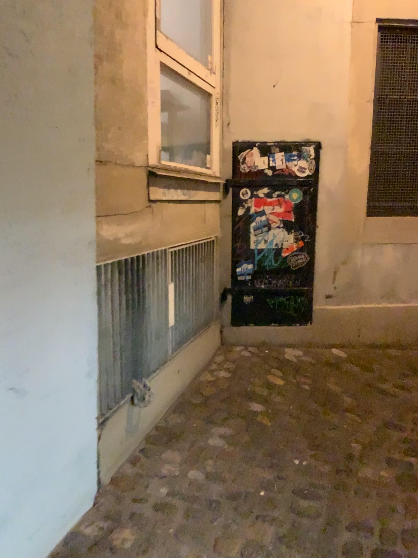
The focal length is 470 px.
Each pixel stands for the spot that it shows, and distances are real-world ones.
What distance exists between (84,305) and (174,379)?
3.44 ft

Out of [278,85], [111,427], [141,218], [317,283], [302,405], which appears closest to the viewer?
[111,427]

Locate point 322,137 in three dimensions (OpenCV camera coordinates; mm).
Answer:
(757, -898, 3086)

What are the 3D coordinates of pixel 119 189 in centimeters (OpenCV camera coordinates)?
(-35, -33, 187)

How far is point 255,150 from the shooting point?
10.1 ft

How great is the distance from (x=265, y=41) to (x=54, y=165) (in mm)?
2101

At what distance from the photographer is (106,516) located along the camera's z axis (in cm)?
170

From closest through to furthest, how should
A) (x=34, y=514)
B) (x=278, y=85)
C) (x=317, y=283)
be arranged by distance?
(x=34, y=514) → (x=278, y=85) → (x=317, y=283)

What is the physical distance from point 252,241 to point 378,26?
1658 millimetres

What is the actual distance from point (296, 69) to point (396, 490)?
246cm

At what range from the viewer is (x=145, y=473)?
194 cm

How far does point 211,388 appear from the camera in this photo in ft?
8.85

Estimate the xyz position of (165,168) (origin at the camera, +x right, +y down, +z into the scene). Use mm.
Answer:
(-210, -516, 2289)

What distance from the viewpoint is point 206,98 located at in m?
2.75

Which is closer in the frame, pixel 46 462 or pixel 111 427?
pixel 46 462

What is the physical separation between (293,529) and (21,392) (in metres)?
1.07

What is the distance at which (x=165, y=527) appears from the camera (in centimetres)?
166

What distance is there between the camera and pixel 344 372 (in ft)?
9.67

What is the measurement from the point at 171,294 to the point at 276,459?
3.14 feet

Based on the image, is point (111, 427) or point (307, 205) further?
point (307, 205)

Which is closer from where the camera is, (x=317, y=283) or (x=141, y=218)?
(x=141, y=218)

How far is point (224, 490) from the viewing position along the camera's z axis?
1.86 metres

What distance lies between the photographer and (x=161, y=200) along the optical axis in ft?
7.43
